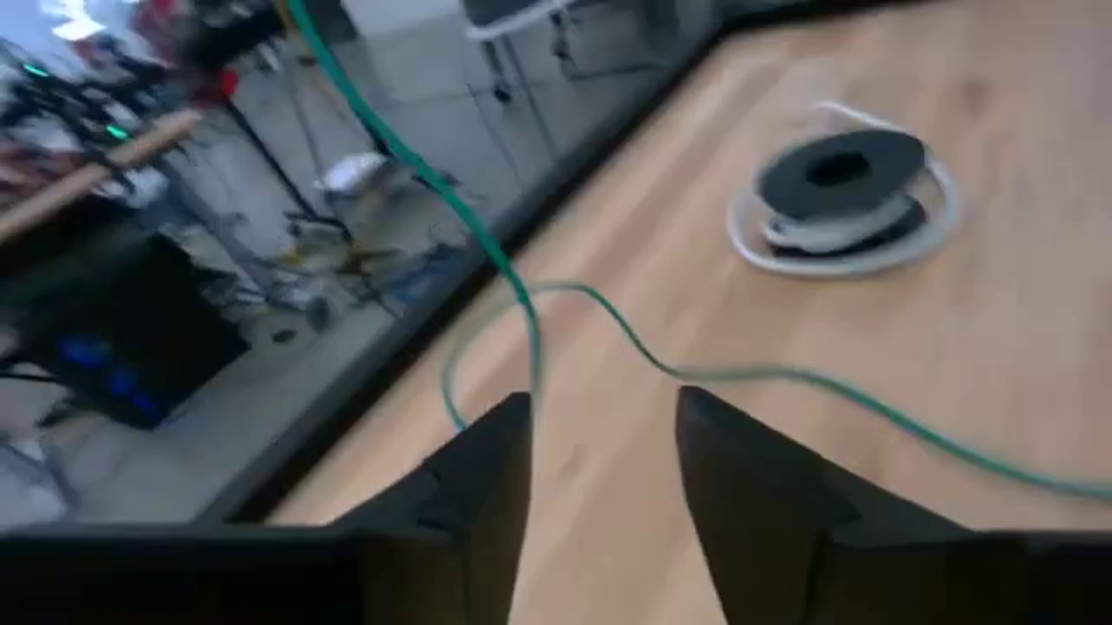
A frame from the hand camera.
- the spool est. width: 75 mm
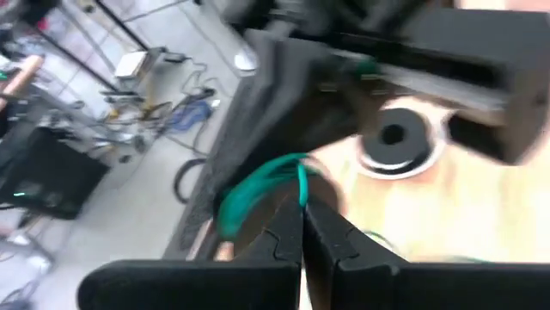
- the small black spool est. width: 63 mm
